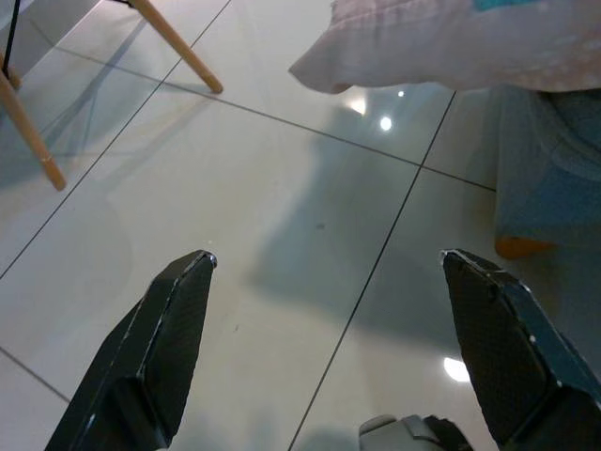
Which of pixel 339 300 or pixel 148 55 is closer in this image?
pixel 339 300

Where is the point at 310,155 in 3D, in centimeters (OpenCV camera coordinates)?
(1.5, -13.0, 75.0)

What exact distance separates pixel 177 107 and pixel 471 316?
2.868 feet

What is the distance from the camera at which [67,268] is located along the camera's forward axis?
0.747 m

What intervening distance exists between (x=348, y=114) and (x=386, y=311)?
1.302ft

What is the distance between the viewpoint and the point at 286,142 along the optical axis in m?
0.773

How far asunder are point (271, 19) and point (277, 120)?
1.014ft

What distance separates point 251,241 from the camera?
0.691 metres

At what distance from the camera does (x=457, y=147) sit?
0.711 metres

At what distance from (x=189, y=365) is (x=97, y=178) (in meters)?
0.838

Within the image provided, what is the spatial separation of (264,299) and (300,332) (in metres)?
0.080

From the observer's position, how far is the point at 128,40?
987mm

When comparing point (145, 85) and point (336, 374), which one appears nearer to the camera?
point (336, 374)

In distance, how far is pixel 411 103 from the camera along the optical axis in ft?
2.508

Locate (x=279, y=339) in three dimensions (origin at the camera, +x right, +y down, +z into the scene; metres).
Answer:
(-0.036, 0.182, 0.607)

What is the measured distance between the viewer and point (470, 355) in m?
0.094

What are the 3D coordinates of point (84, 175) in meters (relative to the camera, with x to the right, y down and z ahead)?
(-0.459, -0.101, 0.822)

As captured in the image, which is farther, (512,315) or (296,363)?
(296,363)

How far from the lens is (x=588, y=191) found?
1.039ft

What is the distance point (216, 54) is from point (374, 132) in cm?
43.3

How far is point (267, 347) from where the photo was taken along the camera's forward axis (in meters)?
0.606

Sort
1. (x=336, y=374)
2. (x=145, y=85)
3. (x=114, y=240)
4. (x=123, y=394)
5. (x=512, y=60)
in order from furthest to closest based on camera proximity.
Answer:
(x=145, y=85) > (x=114, y=240) > (x=336, y=374) > (x=512, y=60) > (x=123, y=394)

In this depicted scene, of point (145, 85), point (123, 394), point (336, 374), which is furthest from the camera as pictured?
point (145, 85)
